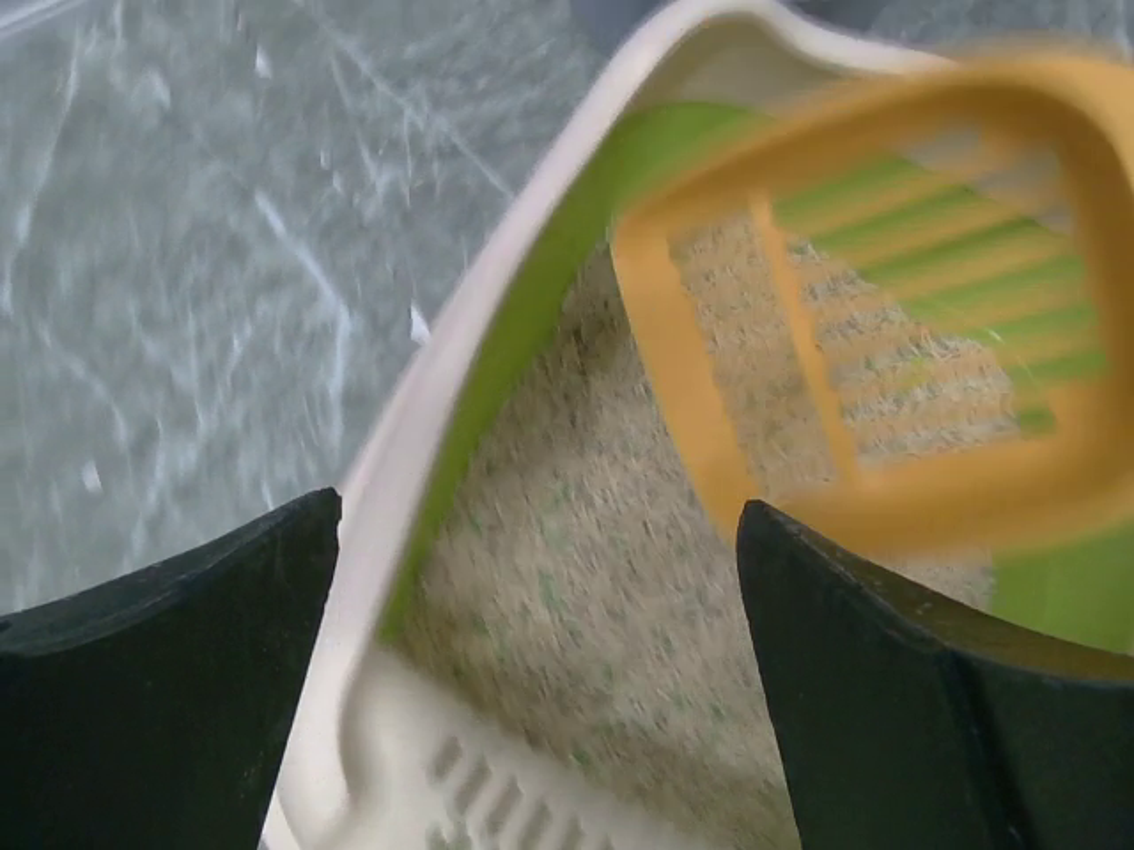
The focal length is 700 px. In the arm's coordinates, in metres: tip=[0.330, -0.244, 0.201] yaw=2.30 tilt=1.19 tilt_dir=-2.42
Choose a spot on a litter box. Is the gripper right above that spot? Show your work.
Litter box: pixel (612, 663)
Where the gripper would land: (546, 584)
Gap right in the picture ≈ 0.029 m
Gap up in the picture ≈ -0.034 m
Picture right, in the arm's axes = (cos(yaw), sin(yaw)) = (cos(2.30), sin(2.30)) = (-0.666, 0.746)
Picture up, in the arm's axes = (-sin(yaw), cos(yaw)) = (-0.746, -0.666)
Move = gap right × picture right + gap up × picture up = 0.029 × (-0.666, 0.746) + (-0.034) × (-0.746, -0.666) = (0.006, 0.044) m
Target = tip + move = (0.330, -0.244) + (0.006, 0.044) = (0.336, -0.200) m
Distance to move = √(0.006² + 0.044²) = 0.044 m
Lined up (within 0.02 m)? 0.044 ≥ 0.02, so no
